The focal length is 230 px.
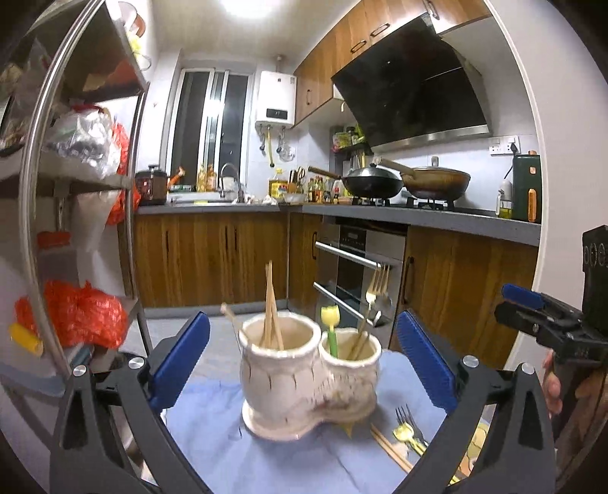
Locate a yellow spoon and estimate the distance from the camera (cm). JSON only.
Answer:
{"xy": [404, 434], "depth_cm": 20.9}

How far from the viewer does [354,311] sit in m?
0.844

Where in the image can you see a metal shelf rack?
(76, 189)

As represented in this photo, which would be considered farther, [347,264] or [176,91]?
[176,91]

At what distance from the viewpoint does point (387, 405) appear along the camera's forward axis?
0.274 metres

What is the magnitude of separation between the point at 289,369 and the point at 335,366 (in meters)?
0.061

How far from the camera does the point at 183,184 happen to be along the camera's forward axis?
6.182 feet

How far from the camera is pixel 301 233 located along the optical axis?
143.2 centimetres

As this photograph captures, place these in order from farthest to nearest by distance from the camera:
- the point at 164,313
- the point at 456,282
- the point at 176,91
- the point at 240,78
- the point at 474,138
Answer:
the point at 240,78, the point at 176,91, the point at 164,313, the point at 474,138, the point at 456,282

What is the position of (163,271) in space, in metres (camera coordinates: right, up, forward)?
(-0.910, -0.147, 1.348)

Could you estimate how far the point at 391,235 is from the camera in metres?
0.715

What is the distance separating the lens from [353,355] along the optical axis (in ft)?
0.902

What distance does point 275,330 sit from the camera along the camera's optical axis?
25.1 cm

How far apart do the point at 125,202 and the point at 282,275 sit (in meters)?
1.204

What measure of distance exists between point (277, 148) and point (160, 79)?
1320mm

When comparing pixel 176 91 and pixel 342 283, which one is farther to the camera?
pixel 176 91

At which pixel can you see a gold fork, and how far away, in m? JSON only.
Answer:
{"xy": [371, 299], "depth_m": 0.305}

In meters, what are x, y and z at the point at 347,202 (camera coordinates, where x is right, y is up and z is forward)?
(0.317, 0.324, 1.581)

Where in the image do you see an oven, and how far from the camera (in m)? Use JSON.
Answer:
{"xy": [357, 274], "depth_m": 0.903}

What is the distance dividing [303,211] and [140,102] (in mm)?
1000

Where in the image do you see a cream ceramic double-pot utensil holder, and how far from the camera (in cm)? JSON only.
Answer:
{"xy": [307, 384], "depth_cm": 20.2}

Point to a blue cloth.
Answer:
(236, 448)

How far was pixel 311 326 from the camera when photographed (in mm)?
241
